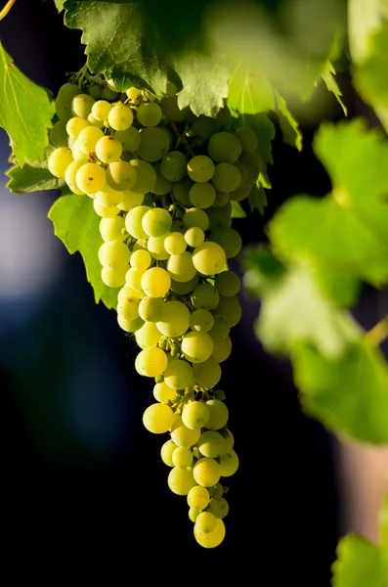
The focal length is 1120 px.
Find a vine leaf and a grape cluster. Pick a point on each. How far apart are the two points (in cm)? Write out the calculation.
Vine leaf: pixel (82, 239), depth ≈ 58.3 cm
Grape cluster: pixel (169, 263), depth ≈ 49.4 cm
Offset in the image plane ≈ 5.0 cm
Depth offset = 58.3 - 49.4 = 8.9 cm
Total distance = √(offset in the image plane² + depth offset²) = √(5.0² + 8.9²) = 10.2 cm
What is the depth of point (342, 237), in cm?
32.0
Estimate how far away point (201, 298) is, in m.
0.50
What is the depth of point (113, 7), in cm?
49.2
